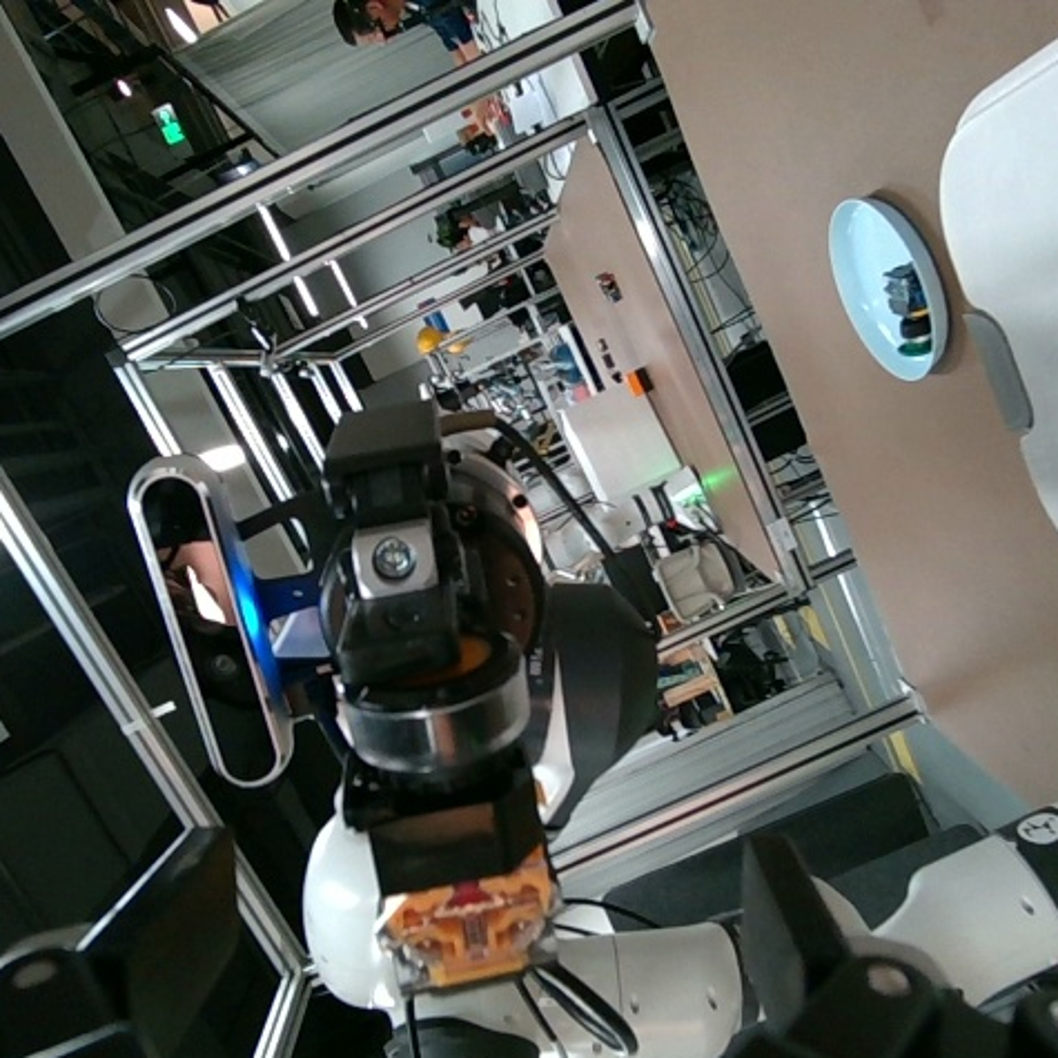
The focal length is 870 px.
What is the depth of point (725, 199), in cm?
121.6
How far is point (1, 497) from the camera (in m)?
1.29
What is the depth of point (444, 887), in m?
0.31
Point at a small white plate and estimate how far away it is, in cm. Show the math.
Position in the image: (872, 239)
Endpoints: (857, 199), (923, 376)
Apparent size = √((923 - 857)² + (376 - 199)²) = 189 px
Real size ≈ 17.5 cm
Depth = focal length · real size / apparent size = 870 · 17.5 / 189 = 80.6 cm
